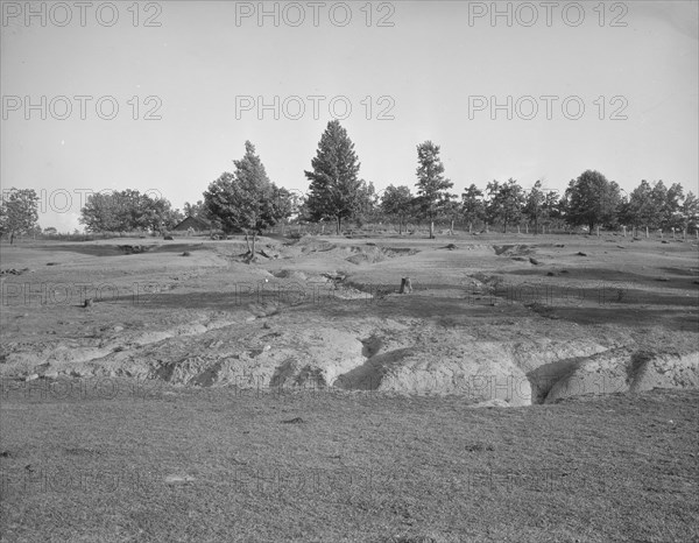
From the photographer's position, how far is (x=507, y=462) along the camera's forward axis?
381 inches

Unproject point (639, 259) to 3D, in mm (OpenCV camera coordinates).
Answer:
(19083, -806, 41906)

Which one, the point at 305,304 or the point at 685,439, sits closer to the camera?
the point at 685,439

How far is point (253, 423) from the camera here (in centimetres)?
1213

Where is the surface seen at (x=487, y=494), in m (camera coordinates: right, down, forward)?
(1.79, 2.90, 8.27)

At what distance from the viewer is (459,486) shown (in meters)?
8.58

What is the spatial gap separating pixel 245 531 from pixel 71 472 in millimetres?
3384

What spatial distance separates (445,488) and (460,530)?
4.28ft

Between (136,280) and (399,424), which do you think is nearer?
(399,424)

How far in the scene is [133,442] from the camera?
10695 millimetres

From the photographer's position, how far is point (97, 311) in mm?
23547

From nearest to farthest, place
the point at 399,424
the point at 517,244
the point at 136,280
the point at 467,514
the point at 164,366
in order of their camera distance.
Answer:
the point at 467,514 < the point at 399,424 < the point at 164,366 < the point at 136,280 < the point at 517,244

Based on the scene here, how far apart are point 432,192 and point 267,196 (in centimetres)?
2726

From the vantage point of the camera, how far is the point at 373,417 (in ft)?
41.5

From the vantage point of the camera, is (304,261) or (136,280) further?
(304,261)

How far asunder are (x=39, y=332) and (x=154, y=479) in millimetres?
13392

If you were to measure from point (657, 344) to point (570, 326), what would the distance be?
275 cm

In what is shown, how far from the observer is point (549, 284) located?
28766mm

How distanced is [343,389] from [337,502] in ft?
23.9

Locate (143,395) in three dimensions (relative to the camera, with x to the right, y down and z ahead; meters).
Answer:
(-4.75, 2.86, 14.67)

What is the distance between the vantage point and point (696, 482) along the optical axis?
8.72m

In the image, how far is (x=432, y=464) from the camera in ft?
31.4

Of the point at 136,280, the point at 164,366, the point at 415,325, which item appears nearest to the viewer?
the point at 164,366
